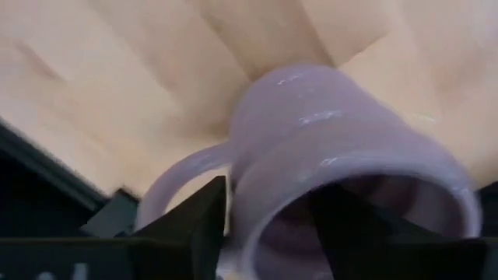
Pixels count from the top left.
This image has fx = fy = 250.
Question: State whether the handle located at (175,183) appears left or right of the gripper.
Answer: left

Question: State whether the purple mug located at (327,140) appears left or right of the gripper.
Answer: right

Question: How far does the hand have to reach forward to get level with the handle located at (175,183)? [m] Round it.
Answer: 0.03

